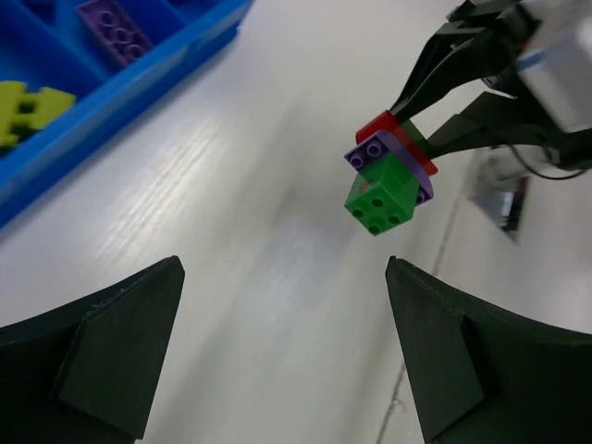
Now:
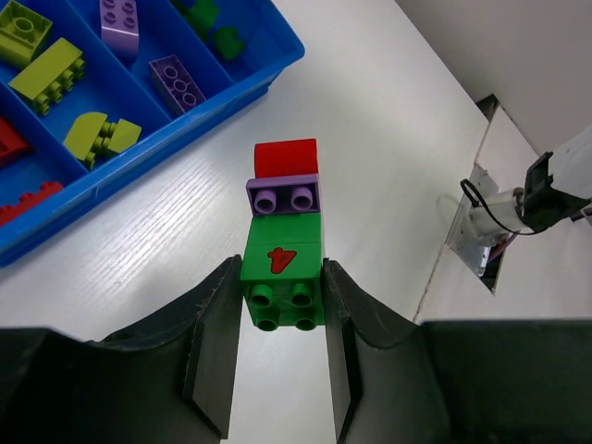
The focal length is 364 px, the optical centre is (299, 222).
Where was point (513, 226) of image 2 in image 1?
[543, 169]
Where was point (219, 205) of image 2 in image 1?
[194, 178]
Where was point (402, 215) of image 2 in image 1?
hidden
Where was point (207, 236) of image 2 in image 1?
[183, 216]
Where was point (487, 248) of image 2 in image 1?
[509, 194]
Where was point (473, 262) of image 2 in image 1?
[493, 211]
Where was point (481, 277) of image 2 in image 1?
[504, 228]
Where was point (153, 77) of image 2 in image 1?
[88, 26]
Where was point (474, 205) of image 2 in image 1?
[495, 147]
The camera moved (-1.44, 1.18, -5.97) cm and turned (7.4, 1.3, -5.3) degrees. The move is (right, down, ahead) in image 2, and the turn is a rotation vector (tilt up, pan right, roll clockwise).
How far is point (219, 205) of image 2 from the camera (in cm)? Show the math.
Match in image 1: (194, 178)
Lens distortion: small
Corrected for the turn = (194, 178) rotated by (-7.4, -1.3, 5.3) degrees = (188, 215)
Parallax in x = 188 - 219 = -31 px
Pixels from centre = 188 - 299 = -111 px
Depth = (focal length * move right - pixels from centre * move ahead) / parallax = (364 * (-1.44) - (-111) * (-5.97)) / (-31) = (-524.16 - 662.67) / (-31) = -1186.83 / (-31) = 38.3 cm
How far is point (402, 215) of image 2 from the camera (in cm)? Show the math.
Match in image 1: hidden, so can't triangulate
Estimated depth ~ 52.8 cm
